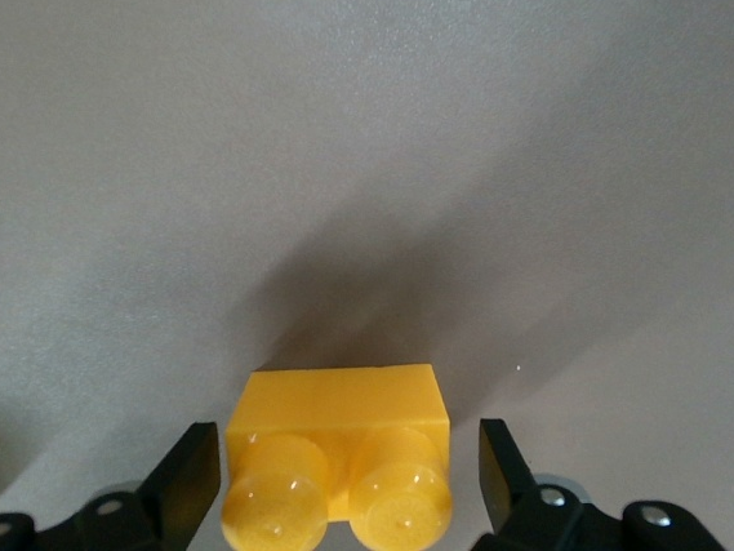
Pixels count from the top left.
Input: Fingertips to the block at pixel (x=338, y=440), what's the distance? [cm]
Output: ~2.6 cm
